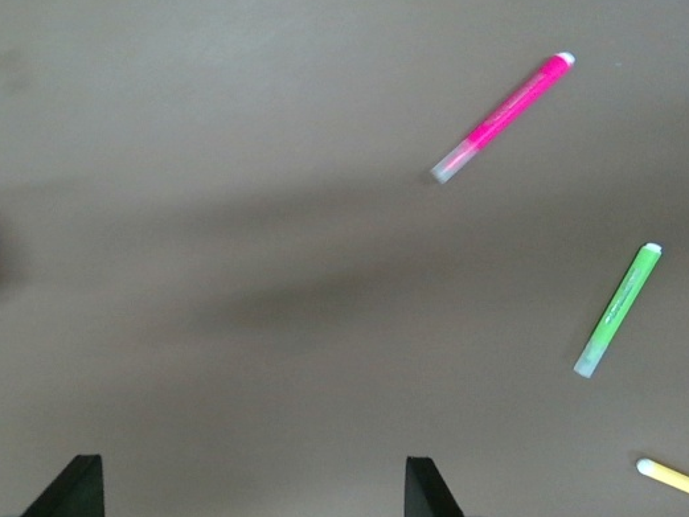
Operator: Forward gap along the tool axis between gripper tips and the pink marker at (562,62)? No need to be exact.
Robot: Roughly 25 cm.
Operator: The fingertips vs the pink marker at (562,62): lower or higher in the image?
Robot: Lower.
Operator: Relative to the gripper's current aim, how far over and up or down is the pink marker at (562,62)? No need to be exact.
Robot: Right: 22 cm; up: 20 cm.
